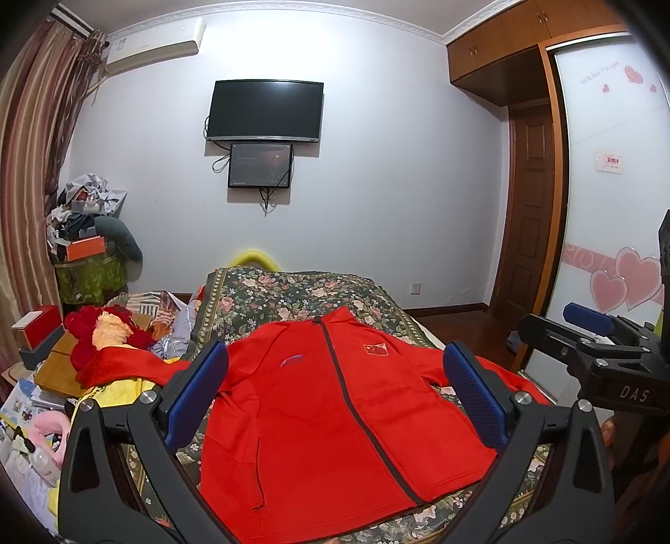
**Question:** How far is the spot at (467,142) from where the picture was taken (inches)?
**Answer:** 70.3

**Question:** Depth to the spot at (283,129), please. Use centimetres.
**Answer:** 142.3

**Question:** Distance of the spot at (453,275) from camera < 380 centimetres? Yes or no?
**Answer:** yes

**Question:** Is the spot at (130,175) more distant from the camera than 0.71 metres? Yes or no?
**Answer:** yes

